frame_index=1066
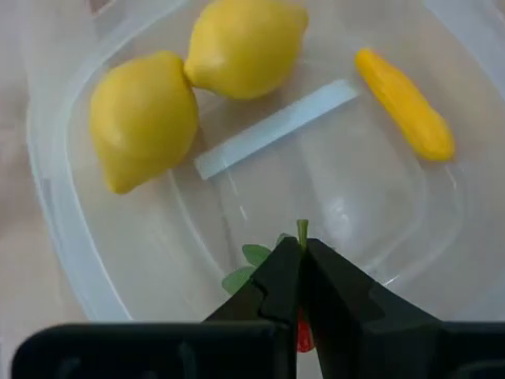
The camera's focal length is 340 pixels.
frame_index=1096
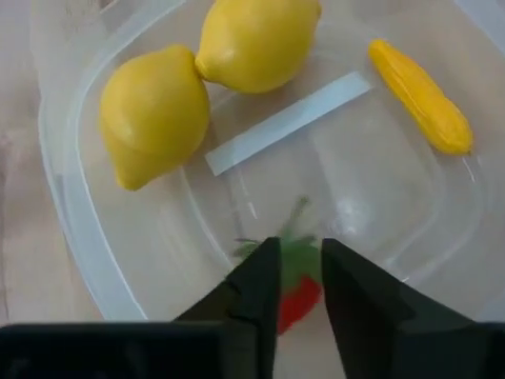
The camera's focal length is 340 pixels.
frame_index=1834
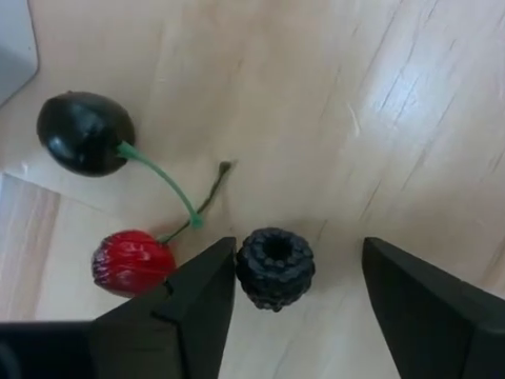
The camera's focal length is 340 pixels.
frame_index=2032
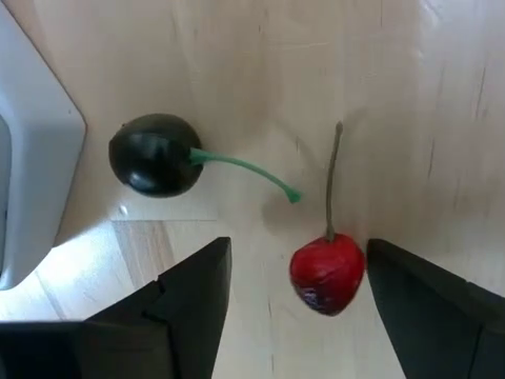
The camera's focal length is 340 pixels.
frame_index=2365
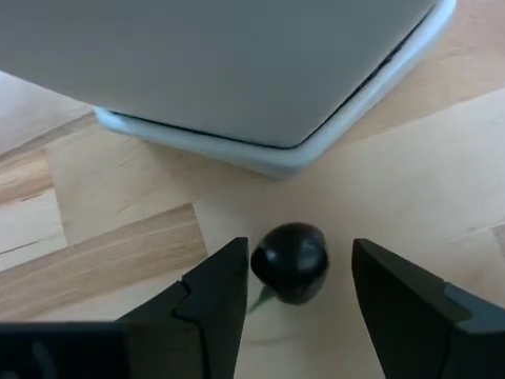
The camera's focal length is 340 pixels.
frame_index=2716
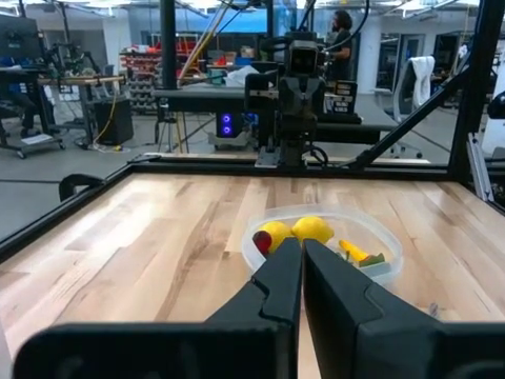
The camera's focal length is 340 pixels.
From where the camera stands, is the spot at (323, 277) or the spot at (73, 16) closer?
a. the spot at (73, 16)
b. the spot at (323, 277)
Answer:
b
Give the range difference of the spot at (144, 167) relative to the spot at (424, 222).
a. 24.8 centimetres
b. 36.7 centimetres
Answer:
a
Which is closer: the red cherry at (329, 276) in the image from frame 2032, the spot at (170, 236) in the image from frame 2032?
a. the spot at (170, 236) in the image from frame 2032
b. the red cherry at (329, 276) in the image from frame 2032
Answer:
b
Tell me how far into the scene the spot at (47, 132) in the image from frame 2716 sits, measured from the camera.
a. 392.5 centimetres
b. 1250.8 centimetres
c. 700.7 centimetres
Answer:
a
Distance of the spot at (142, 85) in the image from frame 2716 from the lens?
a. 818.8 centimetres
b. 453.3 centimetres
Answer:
b
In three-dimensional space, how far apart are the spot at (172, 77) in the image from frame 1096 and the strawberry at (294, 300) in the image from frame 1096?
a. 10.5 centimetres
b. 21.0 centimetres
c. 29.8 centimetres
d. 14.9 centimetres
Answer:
a
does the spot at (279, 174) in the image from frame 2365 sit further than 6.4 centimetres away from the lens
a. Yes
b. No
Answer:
a
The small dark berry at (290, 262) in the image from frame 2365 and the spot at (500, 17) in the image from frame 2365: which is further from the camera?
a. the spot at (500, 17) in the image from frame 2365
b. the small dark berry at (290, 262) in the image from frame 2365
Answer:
a
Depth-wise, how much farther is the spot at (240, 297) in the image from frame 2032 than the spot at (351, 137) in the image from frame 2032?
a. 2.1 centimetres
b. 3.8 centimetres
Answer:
b
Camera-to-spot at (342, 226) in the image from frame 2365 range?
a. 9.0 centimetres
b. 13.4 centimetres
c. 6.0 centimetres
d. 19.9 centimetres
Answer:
b
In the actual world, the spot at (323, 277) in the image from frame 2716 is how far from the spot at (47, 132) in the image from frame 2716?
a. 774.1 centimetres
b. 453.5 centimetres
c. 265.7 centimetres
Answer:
b
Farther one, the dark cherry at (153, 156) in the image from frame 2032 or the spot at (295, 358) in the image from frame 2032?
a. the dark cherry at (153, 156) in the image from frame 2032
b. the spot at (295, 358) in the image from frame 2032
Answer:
b
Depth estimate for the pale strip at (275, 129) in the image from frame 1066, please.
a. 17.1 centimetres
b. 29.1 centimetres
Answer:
a
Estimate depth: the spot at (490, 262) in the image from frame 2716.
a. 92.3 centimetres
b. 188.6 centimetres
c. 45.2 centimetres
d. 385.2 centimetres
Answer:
c
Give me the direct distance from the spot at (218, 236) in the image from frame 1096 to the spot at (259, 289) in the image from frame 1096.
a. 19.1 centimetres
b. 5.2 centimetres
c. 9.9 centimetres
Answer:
c
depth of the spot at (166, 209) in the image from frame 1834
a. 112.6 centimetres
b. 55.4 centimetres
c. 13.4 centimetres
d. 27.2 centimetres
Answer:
c
